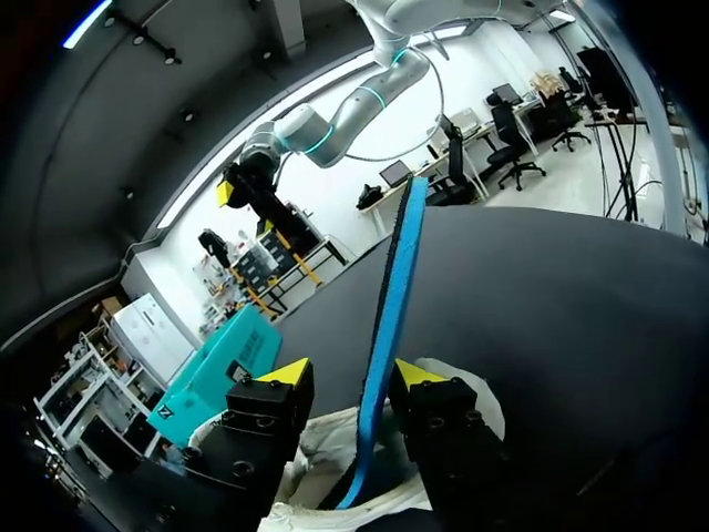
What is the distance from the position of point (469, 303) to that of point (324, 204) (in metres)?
2.942

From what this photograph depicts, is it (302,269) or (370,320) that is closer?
(370,320)

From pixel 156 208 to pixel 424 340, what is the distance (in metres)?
3.873

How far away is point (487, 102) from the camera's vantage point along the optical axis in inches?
80.91

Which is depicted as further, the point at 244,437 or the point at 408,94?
the point at 408,94

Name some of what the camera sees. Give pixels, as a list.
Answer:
- blue-edged insole (387,333)

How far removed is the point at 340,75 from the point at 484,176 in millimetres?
2615

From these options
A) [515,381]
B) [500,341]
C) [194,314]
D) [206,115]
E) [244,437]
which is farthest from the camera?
[194,314]

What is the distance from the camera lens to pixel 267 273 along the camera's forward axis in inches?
110.06

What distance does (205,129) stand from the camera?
7.492ft

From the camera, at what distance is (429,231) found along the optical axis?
646 millimetres

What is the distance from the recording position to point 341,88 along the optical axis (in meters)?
2.637

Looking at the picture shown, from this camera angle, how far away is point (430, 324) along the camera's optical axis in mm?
326

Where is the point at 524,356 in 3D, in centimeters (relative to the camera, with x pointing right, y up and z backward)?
(17.1, -8.4, -17.5)

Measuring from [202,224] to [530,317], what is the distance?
3825 mm

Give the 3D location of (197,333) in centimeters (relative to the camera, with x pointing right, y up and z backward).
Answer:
(-228.3, -90.3, -282.7)

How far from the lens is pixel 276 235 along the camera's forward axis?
2.404m

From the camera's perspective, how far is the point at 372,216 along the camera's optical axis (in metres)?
3.073
